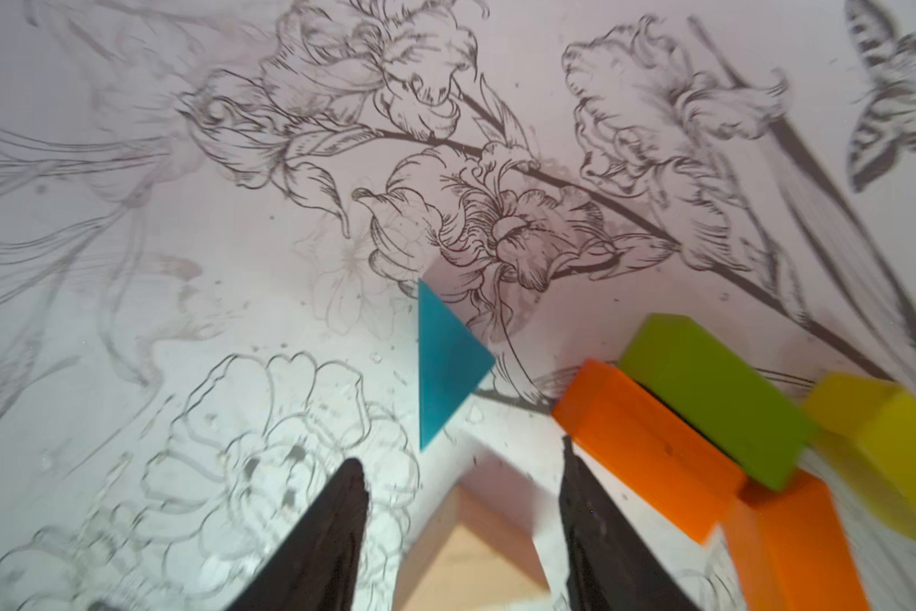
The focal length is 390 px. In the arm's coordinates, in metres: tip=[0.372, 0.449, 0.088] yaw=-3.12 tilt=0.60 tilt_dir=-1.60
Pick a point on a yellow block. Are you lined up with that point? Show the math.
Yellow block: pixel (909, 460)
Where the gripper would land if it went straight down: (456, 411)
Error right in the image ≈ 0.178 m
Error up in the image ≈ -0.014 m
Image right, in the arm's axes = (cos(yaw), sin(yaw)) = (cos(-3.12), sin(-3.12)) = (-1.000, -0.022)
Image up, in the arm's axes = (-sin(yaw), cos(yaw)) = (0.022, -1.000)
Move = error right * image right + error up * image up = 0.178 * (-1.000, -0.022) + (-0.014) * (0.022, -1.000) = (-0.178, 0.010) m
Target = tip + move = (0.372, 0.449) + (-0.178, 0.010) = (0.194, 0.459) m
Distance to move = sqrt((-0.178)^2 + 0.010^2) = 0.178 m
Lined up (within 0.02 m)? 0.178 >= 0.02, so no
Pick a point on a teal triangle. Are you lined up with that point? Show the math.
Teal triangle: pixel (448, 367)
Where the gripper would land if it went straight down: (456, 411)
Error right in the image ≈ -0.004 m
Error up in the image ≈ 0.020 m
Image right, in the arm's axes = (cos(yaw), sin(yaw)) = (cos(-3.12), sin(-3.12)) = (-1.000, -0.022)
Image up, in the arm's axes = (-sin(yaw), cos(yaw)) = (0.022, -1.000)
Move = error right * image right + error up * image up = -0.004 * (-1.000, -0.022) + 0.020 * (0.022, -1.000) = (0.004, -0.020) m
Target = tip + move = (0.372, 0.449) + (0.004, -0.020) = (0.376, 0.429) m
Distance to move = sqrt(0.004^2 + (-0.020)^2) = 0.02040 m
Lined up (within 0.02 m)? 0.02040 >= 0.02, so no
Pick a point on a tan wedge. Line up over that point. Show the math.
Tan wedge: pixel (469, 555)
Where the gripper would land if it went straight down: (456, 411)
Error right in the image ≈ 0.005 m
Error up in the image ≈ -0.041 m
Image right, in the arm's axes = (cos(yaw), sin(yaw)) = (cos(-3.12), sin(-3.12)) = (-1.000, -0.022)
Image up, in the arm's axes = (-sin(yaw), cos(yaw)) = (0.022, -1.000)
Move = error right * image right + error up * image up = 0.005 * (-1.000, -0.022) + (-0.041) * (0.022, -1.000) = (-0.006, 0.041) m
Target = tip + move = (0.372, 0.449) + (-0.006, 0.041) = (0.366, 0.490) m
Distance to move = sqrt((-0.006)^2 + 0.041^2) = 0.041 m
Lined up to begin with (within 0.02 m)? 0.041 >= 0.02, so no
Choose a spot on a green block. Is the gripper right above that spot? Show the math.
Green block: pixel (712, 393)
Where the gripper would land if it went straight down: (456, 411)
Error right in the image ≈ 0.098 m
Error up in the image ≈ 0.010 m
Image right, in the arm's axes = (cos(yaw), sin(yaw)) = (cos(-3.12), sin(-3.12)) = (-1.000, -0.022)
Image up, in the arm's axes = (-sin(yaw), cos(yaw)) = (0.022, -1.000)
Move = error right * image right + error up * image up = 0.098 * (-1.000, -0.022) + 0.010 * (0.022, -1.000) = (-0.098, -0.012) m
Target = tip + move = (0.372, 0.449) + (-0.098, -0.012) = (0.274, 0.437) m
Distance to move = sqrt((-0.098)^2 + (-0.012)^2) = 0.099 m
Lined up (within 0.02 m)? 0.099 >= 0.02, so no
